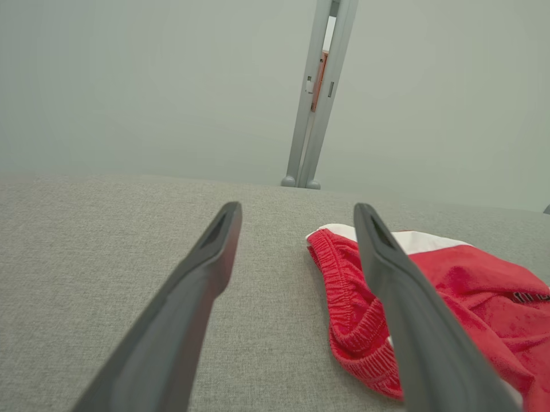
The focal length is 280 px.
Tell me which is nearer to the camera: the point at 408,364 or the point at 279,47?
the point at 408,364

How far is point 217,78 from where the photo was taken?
619 millimetres

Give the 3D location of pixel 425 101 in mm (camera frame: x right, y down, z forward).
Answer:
(385, -268, 685)

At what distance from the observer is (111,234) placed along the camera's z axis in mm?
282

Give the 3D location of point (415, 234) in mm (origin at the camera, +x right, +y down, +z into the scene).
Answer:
(147, 30, 287)

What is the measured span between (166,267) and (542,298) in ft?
1.029

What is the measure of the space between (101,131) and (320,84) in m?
0.520

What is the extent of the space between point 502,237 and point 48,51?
0.889 metres

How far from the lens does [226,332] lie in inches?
8.27

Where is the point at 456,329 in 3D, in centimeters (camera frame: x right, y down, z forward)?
(3.9, 2.7, 5.9)

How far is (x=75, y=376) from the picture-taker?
0.571 ft

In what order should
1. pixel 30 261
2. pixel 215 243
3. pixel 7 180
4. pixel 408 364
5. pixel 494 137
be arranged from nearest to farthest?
pixel 408 364 → pixel 215 243 → pixel 30 261 → pixel 7 180 → pixel 494 137

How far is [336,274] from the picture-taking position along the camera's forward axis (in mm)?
223

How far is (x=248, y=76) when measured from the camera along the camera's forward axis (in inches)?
24.59

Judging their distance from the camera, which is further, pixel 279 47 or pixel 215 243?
pixel 279 47

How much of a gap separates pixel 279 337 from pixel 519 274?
0.681 ft

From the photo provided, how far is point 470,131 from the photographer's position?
0.746 metres

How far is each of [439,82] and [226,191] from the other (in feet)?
2.025

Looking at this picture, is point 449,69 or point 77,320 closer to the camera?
point 77,320

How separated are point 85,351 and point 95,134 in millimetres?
607

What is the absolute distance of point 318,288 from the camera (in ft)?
0.839

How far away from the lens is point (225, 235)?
0.089 m

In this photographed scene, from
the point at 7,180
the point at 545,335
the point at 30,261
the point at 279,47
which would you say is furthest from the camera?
the point at 279,47
